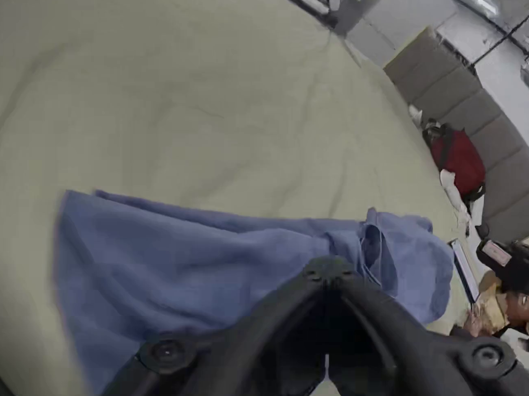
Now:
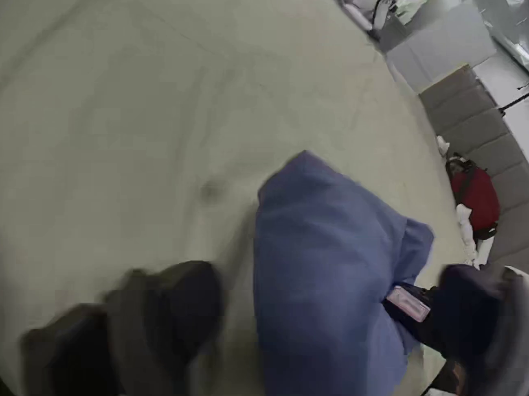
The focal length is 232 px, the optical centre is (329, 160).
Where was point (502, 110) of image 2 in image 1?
[472, 65]
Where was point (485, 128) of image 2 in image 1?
[457, 88]
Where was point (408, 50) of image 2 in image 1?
[368, 25]
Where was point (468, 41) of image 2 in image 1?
[427, 4]
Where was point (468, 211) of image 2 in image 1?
[452, 176]
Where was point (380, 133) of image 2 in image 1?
[341, 120]
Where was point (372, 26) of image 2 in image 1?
[328, 8]
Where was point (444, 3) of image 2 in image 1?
out of view
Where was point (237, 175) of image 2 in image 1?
[190, 206]
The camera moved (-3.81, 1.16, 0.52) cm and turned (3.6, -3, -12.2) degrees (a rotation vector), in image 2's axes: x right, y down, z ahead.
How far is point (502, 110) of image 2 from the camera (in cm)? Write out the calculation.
Same point in image 1: (472, 65)
Lens distortion: too large to triangulate
Depth by eye: about 131.3 cm
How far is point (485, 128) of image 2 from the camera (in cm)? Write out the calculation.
Same point in image 1: (457, 88)
Lens distortion: too large to triangulate
Depth by eye: about 90.3 cm
